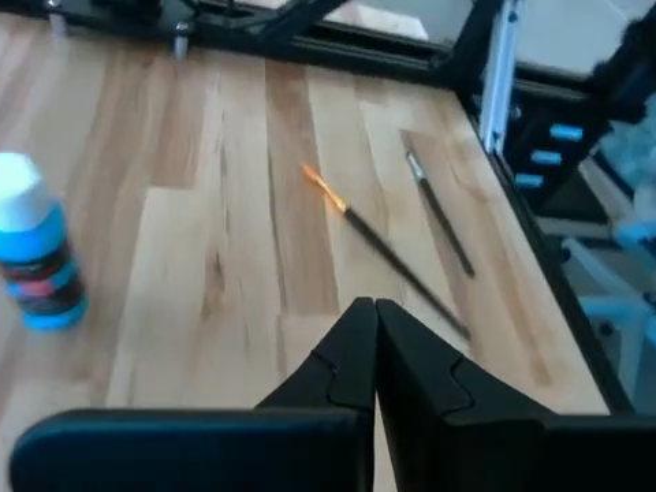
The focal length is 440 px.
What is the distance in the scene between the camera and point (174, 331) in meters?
0.26

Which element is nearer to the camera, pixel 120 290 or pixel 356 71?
pixel 120 290

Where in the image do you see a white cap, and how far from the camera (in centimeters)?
(7, 192), 17.3 centimeters

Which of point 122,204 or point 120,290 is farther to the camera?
point 122,204

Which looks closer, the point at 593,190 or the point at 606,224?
the point at 606,224

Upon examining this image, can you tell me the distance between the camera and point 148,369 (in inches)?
9.45

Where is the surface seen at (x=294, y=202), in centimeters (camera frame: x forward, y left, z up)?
(34.6, 2.6, 3.3)

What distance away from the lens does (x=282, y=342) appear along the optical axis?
0.884 ft

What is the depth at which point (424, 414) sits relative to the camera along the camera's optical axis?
2.49 inches

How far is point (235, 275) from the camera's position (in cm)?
29.1

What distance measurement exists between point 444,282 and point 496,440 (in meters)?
0.30

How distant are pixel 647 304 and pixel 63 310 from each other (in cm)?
163.9

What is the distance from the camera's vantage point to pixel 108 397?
22.6 centimetres

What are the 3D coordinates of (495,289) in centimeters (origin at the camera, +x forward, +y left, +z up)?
(34.3, -13.1, -3.4)

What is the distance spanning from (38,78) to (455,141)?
1.261ft

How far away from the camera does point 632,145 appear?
202.0 centimetres

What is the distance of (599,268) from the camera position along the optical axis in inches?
61.43

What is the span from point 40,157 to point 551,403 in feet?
1.28
